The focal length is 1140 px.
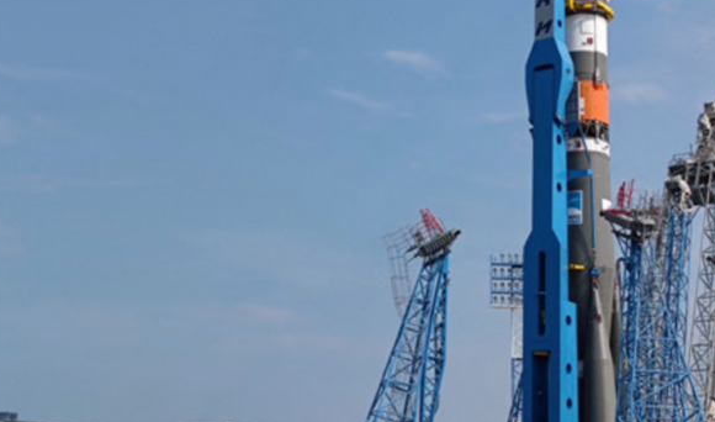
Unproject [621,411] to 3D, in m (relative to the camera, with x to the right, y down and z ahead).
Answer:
(10.35, 7.83, 45.07)

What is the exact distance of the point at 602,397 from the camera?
147 feet

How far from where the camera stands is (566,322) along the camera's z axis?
147 feet

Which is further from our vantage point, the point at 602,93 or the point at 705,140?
the point at 705,140

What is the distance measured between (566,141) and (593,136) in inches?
52.2

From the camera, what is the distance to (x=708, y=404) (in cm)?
5788

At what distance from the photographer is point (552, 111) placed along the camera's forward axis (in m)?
46.4

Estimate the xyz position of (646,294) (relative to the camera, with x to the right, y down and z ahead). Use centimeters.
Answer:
(1178, 338, 4674)

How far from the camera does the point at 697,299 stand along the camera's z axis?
199ft

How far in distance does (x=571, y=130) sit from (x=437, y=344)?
12.0m

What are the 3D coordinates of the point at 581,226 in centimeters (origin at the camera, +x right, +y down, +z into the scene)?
(931, 63, 4760)

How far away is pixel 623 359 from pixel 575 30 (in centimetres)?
1439

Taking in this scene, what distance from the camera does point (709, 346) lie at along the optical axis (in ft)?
195

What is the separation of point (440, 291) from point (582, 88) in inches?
458

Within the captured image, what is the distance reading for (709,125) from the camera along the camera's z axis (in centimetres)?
6058

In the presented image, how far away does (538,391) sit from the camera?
45035mm

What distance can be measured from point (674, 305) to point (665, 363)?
493 centimetres

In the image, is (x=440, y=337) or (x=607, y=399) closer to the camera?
(x=607, y=399)

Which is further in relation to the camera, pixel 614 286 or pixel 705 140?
pixel 705 140

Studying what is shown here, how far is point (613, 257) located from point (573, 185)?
3.38 m

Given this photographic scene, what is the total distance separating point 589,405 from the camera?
45.1 metres
